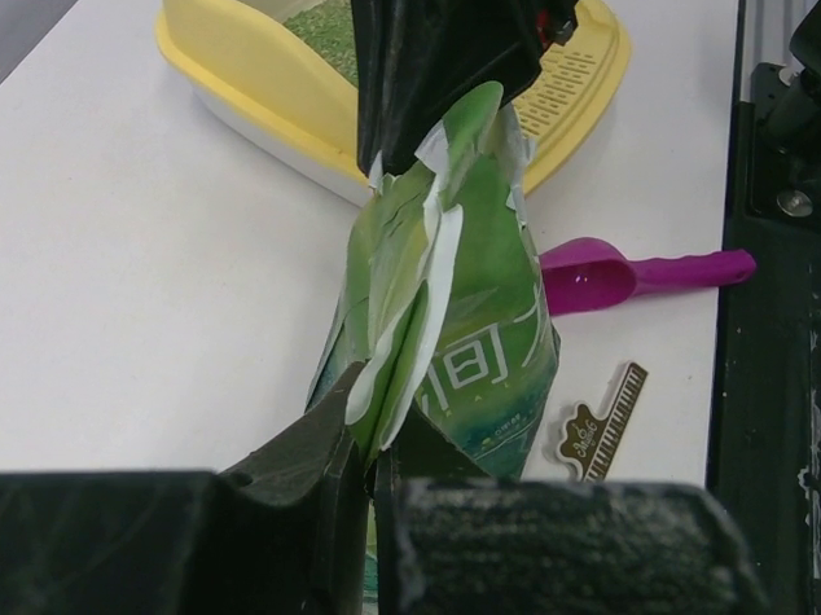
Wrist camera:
Input: Is the magenta scoop to the gripper's left or to its right? Return JSON.
Output: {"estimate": "right"}
Input: Going 500 millimetres along the direction the fingers point: short of the handle still? Return JSON.
Output: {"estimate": false}
Input: How far to the left or right of where the gripper is pointing is the handle? (in millimetres) A rough figure will do. Return JSON. Positive means right.
Output: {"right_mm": 257}
